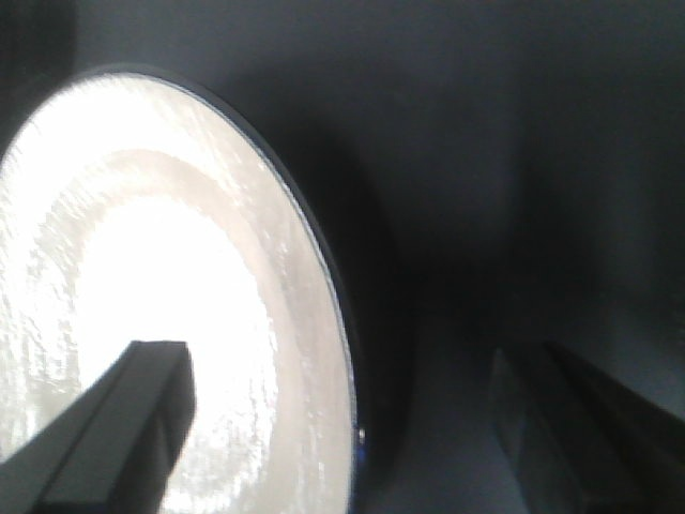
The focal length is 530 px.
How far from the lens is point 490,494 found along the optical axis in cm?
17.4

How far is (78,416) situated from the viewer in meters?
0.081

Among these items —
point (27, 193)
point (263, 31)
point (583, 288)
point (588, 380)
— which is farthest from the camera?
point (27, 193)

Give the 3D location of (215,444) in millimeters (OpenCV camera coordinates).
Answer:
(-49, 80, 208)

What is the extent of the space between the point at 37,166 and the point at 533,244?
0.677 feet

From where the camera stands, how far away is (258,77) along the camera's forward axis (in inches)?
8.55

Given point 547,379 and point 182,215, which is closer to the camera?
point 547,379

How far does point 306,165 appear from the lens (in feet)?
0.678

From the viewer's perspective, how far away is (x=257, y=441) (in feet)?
0.640

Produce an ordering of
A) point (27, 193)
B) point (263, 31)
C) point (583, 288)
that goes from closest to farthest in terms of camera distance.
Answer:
point (583, 288) < point (263, 31) < point (27, 193)

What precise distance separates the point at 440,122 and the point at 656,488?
131 millimetres

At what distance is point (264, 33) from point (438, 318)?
13.1 centimetres

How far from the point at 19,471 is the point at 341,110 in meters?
0.155

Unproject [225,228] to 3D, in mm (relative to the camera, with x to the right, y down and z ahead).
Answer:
(-43, -4, 196)

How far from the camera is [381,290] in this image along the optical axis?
0.631 feet

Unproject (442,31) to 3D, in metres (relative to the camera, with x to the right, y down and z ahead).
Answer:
(0.033, -0.068, 0.174)

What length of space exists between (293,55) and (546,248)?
0.119m

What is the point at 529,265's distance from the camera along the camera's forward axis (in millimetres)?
164

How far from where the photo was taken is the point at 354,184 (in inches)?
7.69

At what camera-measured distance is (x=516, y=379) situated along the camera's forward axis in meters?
0.092

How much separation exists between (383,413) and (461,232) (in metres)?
0.073

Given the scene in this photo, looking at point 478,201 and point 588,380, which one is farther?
point 478,201

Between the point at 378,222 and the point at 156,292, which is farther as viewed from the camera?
the point at 156,292
